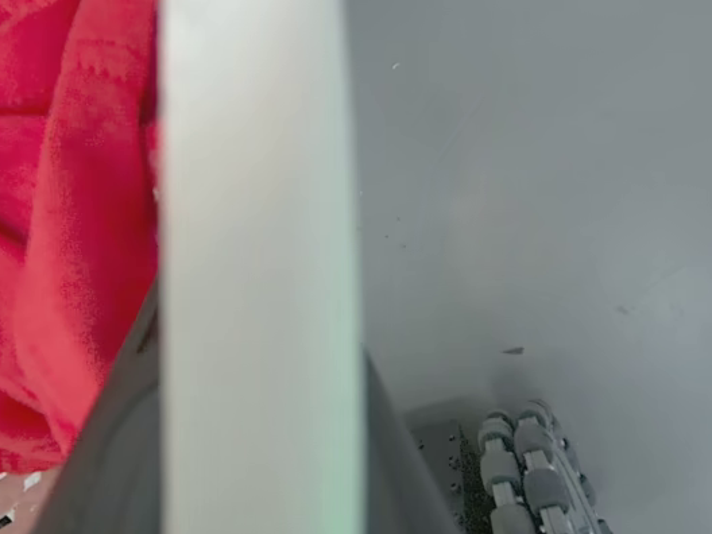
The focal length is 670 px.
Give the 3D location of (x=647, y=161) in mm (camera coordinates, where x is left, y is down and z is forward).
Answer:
(-114, -43, 286)

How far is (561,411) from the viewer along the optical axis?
0.325 meters

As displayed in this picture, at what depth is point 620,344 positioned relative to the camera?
0.312 meters

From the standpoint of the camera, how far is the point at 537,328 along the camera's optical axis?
313 mm

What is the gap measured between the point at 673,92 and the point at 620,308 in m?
0.090

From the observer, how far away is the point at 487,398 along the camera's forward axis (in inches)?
12.80

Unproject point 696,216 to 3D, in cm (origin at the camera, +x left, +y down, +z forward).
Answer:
(-13.3, -2.1, 29.2)

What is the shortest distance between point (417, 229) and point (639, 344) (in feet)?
0.344

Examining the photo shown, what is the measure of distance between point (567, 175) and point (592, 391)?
9.8 cm

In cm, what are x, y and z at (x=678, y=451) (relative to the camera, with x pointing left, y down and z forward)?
(-13.8, 8.0, 32.6)

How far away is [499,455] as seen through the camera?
0.272 m

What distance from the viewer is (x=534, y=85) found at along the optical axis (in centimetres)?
28.1

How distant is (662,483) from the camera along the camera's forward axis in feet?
1.087

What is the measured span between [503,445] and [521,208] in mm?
96

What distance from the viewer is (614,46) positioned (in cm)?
27.4

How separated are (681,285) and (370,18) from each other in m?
0.168

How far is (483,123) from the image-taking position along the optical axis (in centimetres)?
28.6

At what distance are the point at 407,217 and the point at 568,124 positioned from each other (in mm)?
74
